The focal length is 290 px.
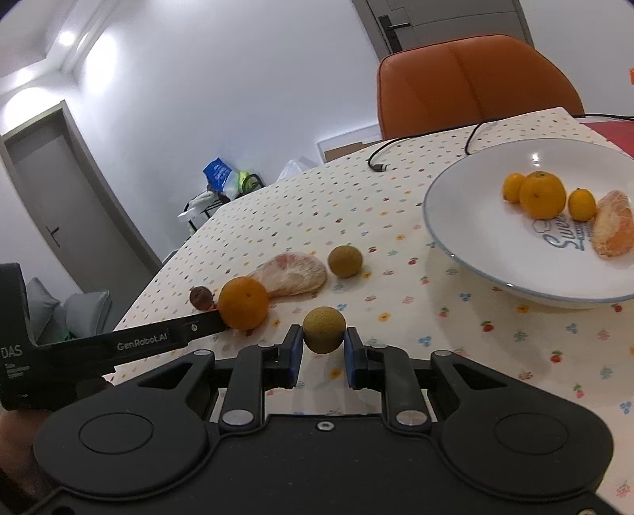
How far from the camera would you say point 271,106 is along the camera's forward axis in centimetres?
155.7

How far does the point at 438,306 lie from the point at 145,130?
8.001ft

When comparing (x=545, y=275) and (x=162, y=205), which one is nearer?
(x=545, y=275)

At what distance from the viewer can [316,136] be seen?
1.63m

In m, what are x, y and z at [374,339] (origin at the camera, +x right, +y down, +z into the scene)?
(0.029, 0.046, 0.172)

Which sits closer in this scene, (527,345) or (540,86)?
(527,345)

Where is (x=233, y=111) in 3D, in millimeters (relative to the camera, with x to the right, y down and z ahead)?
(-577, -945, 1619)

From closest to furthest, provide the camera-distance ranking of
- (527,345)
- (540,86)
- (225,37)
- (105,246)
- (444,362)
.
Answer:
(444,362) → (527,345) → (540,86) → (225,37) → (105,246)

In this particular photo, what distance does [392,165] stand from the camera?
38.1cm

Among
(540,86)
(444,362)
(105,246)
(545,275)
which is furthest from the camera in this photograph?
(105,246)

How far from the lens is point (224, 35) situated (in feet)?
4.25

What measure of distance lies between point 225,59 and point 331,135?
0.82 metres

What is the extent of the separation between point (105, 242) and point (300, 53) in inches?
86.45

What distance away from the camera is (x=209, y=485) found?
3.6cm

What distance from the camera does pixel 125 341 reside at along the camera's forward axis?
0.466 feet

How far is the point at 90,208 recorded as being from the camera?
195.9cm

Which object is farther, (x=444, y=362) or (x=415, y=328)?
(x=415, y=328)

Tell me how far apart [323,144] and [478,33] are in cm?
111.0

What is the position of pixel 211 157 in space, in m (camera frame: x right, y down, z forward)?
(-0.800, -0.732, 1.865)

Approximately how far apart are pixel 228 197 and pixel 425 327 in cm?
179.3

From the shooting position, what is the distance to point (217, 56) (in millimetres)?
1388

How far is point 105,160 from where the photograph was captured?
2.00 m

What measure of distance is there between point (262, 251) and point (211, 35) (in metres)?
1.78
